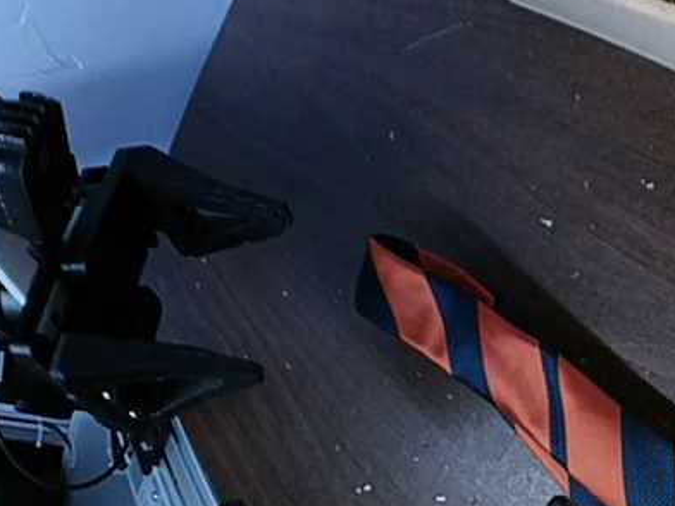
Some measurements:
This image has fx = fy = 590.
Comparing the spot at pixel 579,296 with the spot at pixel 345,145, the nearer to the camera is the spot at pixel 579,296.
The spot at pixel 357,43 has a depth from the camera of 14.7 inches.
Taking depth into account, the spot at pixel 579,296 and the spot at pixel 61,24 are 23.2 inches apart.
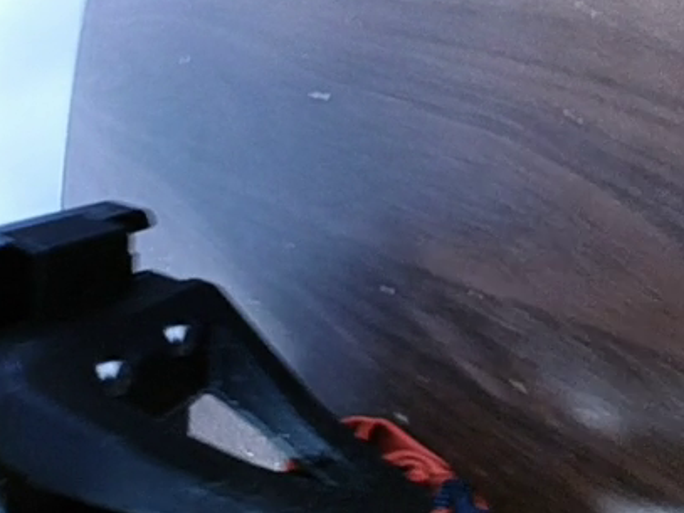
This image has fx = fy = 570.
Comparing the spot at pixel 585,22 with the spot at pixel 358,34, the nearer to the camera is the spot at pixel 585,22.
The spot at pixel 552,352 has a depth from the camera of 3.8 inches.
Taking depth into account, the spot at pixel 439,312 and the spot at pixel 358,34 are 2.9 inches apart.
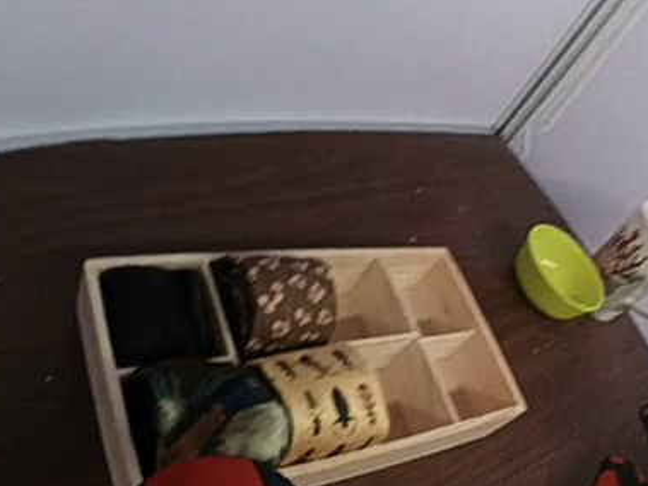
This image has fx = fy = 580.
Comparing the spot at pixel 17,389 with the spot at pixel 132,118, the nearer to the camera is the spot at pixel 17,389.
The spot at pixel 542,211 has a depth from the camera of 30.2 inches.
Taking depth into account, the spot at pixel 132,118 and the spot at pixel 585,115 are 25.9 inches apart.
